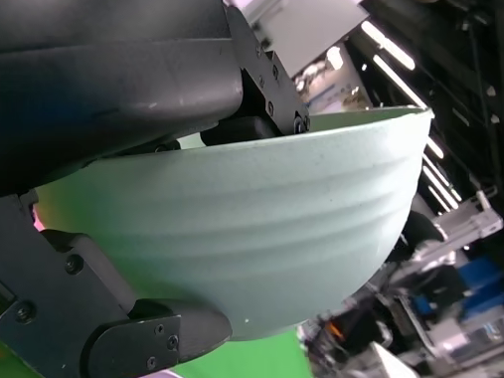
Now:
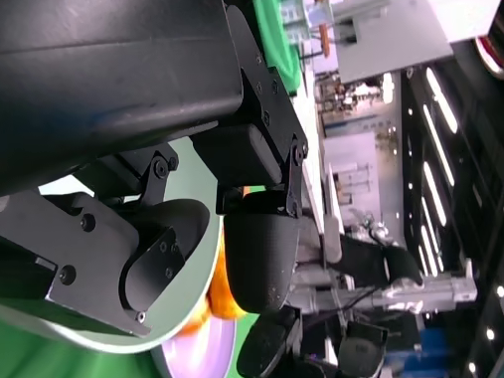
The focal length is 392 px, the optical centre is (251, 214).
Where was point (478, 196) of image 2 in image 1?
[463, 117]
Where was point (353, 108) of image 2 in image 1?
[309, 89]
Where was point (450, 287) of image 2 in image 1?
[474, 226]
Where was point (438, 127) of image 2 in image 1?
[397, 70]
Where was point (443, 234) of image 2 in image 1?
[446, 166]
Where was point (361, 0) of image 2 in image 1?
[257, 2]
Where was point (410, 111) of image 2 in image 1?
[363, 67]
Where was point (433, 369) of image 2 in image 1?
[494, 296]
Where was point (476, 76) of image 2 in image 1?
[410, 9]
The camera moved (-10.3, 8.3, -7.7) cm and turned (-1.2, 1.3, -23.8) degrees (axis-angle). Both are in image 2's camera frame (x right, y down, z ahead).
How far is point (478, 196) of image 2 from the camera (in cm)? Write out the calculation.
Match in image 1: (463, 117)
Lens distortion: small
Corrected for the turn = (463, 117) rotated by (1.2, -1.3, 23.8) degrees = (475, 201)
Parallax in y = 201 - 196 = 5 px, too small to triangulate
Estimated depth ≈ 539.1 cm
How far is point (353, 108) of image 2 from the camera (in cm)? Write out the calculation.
Match in image 1: (309, 89)
Lens distortion: small
Corrected for the turn = (309, 89) rotated by (1.2, -1.3, 23.8) degrees = (348, 113)
Parallax in x = 348 - 353 = -5 px, too small to triangulate
Estimated depth ≈ 532.5 cm
